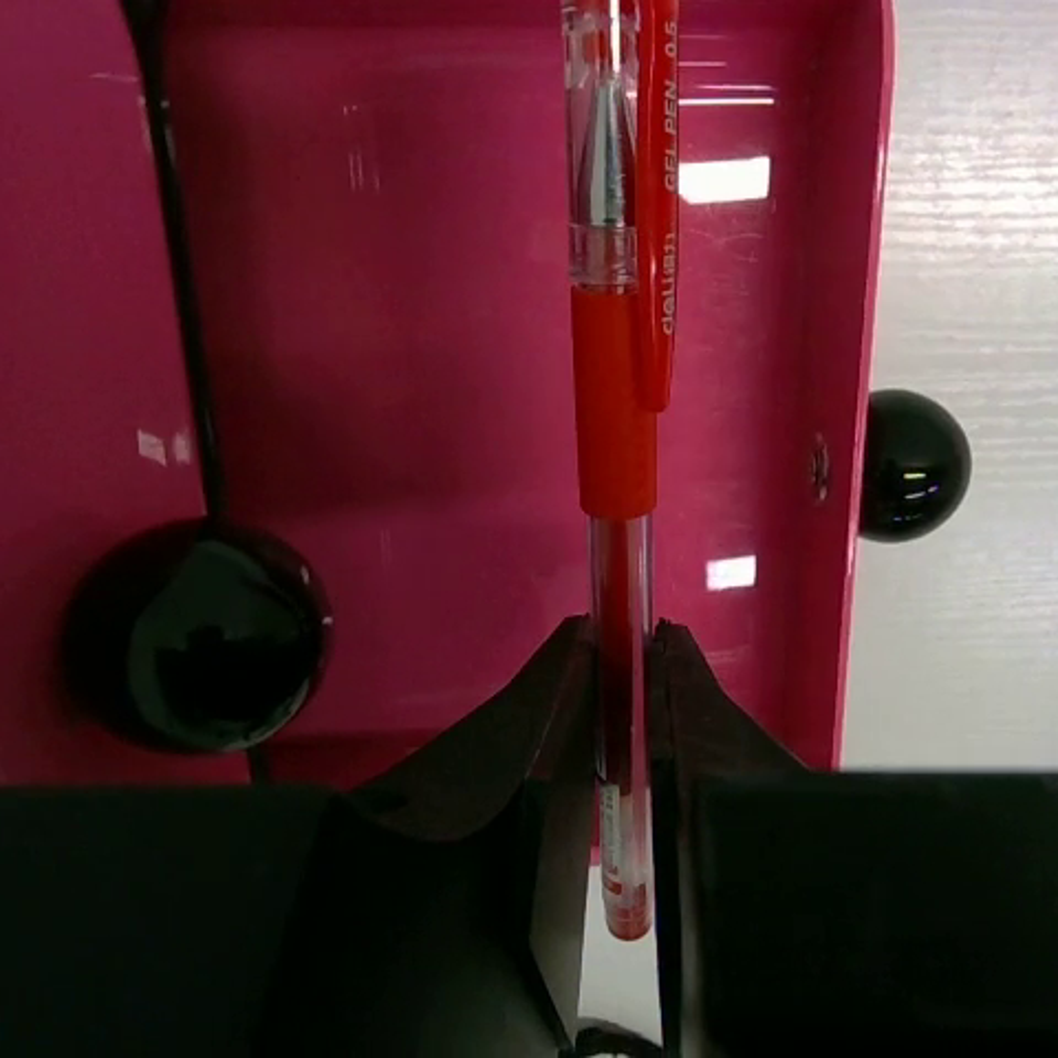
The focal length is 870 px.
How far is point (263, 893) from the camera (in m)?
0.031
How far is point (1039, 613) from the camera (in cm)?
26.6
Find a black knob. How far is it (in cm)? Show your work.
Position in the image: (913, 452)
Endpoints: (912, 538), (922, 398)
Size in pixels = √((922 - 912)² + (538 - 398)²) = 140 px
Physical size ≈ 2.8 cm
Depth = focal length × physical size / size in pixels = 870 × 2.8 / 140 = 17.4 cm
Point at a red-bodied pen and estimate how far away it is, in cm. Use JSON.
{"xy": [620, 243], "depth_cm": 9.8}
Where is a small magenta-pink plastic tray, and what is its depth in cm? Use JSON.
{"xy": [371, 144], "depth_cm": 15.8}
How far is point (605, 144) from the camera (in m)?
0.094
